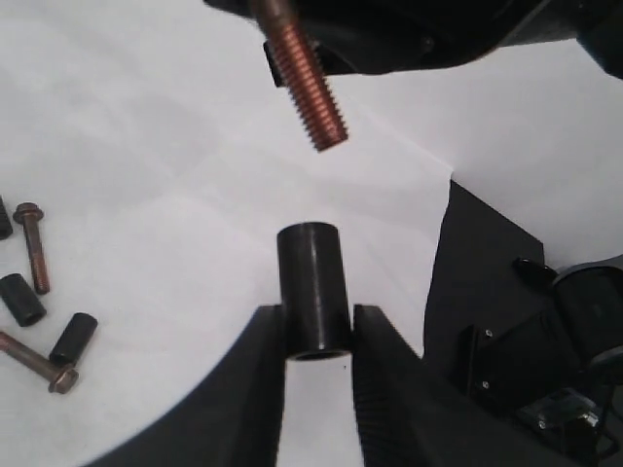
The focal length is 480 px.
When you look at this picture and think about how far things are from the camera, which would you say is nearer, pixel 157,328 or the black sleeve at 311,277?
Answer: The black sleeve at 311,277.
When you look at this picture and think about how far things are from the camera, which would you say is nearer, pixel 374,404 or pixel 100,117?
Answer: Pixel 374,404.
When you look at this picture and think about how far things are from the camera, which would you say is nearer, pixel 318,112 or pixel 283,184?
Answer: Pixel 318,112.
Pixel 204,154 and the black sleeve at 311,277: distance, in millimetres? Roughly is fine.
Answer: 437 mm.
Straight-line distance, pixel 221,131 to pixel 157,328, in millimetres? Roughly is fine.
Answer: 266 mm.
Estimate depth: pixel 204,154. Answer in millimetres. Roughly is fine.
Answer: 529 mm.
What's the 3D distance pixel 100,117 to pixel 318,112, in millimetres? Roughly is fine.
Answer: 454 mm.
